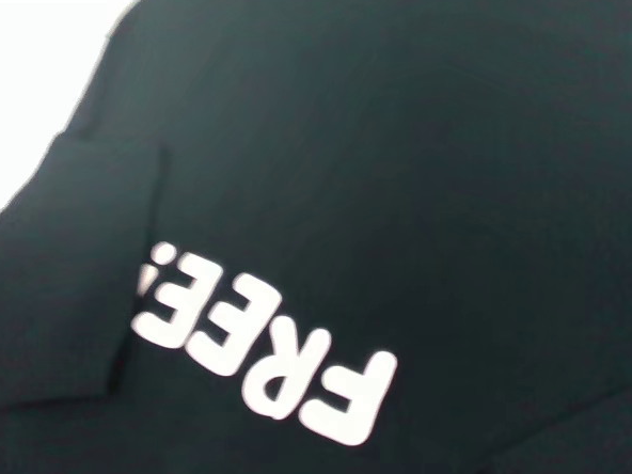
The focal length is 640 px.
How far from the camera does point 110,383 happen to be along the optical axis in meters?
0.355

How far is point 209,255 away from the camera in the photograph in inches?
15.05

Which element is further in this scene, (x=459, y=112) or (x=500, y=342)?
(x=459, y=112)

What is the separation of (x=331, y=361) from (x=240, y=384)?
0.160 ft

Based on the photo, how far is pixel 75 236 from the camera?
0.424 metres

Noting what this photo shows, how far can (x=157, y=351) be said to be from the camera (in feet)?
1.171

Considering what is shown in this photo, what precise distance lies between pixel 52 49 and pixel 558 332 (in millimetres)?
472

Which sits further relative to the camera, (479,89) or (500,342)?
(479,89)

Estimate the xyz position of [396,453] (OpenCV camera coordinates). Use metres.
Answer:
(0.036, 0.095, 0.286)

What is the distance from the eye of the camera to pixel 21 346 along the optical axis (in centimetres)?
38.8

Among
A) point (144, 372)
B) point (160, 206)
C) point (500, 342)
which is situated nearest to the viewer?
point (500, 342)

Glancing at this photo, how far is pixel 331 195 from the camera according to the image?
37.9 centimetres

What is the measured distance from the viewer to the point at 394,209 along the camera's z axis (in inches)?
14.16

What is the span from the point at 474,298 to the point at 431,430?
0.223 feet

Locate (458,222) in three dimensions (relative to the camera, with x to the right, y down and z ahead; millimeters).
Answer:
(75, -8, 343)

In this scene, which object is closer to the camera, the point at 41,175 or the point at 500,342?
the point at 500,342

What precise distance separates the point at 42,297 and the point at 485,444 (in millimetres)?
278

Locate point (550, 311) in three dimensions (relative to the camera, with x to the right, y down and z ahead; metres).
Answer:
(0.108, 0.034, 0.301)

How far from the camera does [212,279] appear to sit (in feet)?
1.220

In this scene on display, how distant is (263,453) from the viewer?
12.03 inches

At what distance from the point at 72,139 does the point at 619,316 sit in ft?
1.263

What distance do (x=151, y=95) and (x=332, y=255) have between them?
21.6 cm

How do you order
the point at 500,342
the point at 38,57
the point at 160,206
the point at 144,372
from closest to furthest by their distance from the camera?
1. the point at 500,342
2. the point at 144,372
3. the point at 160,206
4. the point at 38,57
